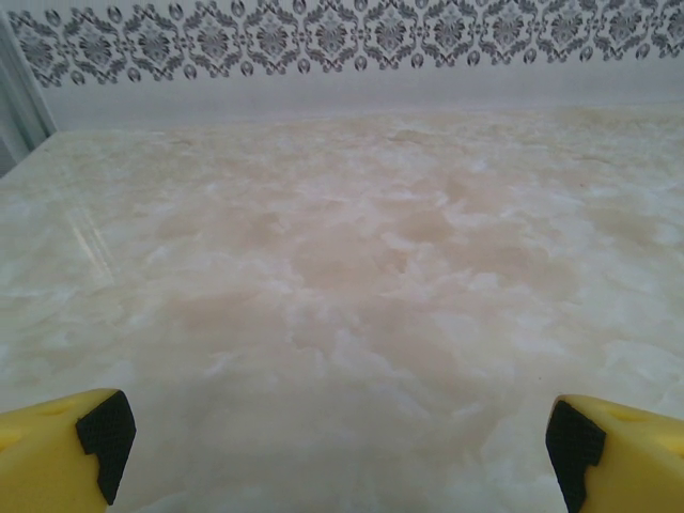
Query: What's the as-the-crow-flies distance from the spot at pixel x=658, y=314 to the spot at pixel x=656, y=471? Answer in centimeters.
Result: 19.8 centimetres
Query: What's the as-the-crow-flies distance from the spot at pixel x=606, y=490 to the spot at pixel x=271, y=479? Answer in centimeters.
Result: 12.4 centimetres
Query: What's the as-the-crow-flies distance from the spot at pixel x=467, y=358 to the spot at pixel x=419, y=261? Answer in centimeters.
Result: 7.4 centimetres
Query: Is the spot at pixel x=419, y=261 more in the foreground than the spot at pixel x=271, y=479?
Result: no
Query: How far into the scene is the spot at pixel x=606, y=490, counting from the camera? Answer in centimeters.
Result: I'd say 7.5 centimetres.
Query: The spot at pixel x=307, y=270 or the spot at pixel x=467, y=358, which one's closer?
Result: The spot at pixel x=467, y=358 is closest.
